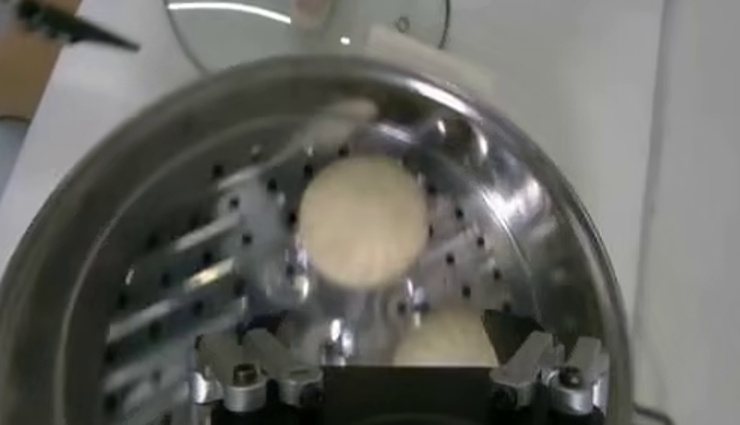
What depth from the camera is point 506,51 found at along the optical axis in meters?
0.520

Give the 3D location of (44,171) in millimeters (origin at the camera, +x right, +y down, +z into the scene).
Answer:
(-273, -34, 408)

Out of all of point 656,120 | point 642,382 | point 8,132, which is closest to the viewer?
point 642,382

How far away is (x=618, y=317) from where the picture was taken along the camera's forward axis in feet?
0.828

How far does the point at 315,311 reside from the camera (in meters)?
0.289

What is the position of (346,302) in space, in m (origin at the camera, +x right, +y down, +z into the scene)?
(-0.014, 0.054, 0.294)

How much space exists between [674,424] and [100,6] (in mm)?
633

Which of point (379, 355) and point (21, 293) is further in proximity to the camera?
point (379, 355)

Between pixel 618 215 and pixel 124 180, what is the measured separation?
47.3 cm

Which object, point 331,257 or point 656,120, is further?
point 656,120

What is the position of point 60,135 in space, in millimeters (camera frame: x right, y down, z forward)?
(-264, -66, 416)

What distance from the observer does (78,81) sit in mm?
427

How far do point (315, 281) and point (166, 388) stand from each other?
0.321 ft

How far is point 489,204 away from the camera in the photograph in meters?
0.320

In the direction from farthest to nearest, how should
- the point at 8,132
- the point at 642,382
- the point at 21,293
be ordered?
the point at 8,132 → the point at 642,382 → the point at 21,293

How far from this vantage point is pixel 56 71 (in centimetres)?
42.5

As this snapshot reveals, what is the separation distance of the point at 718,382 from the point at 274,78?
0.425 m

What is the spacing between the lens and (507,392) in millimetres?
147

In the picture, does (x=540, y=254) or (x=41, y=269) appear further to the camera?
(x=540, y=254)

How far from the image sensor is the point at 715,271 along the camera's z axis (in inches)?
17.23

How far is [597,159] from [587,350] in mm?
405

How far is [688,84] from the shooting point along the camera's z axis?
52.7 cm

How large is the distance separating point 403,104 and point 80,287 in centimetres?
19.9
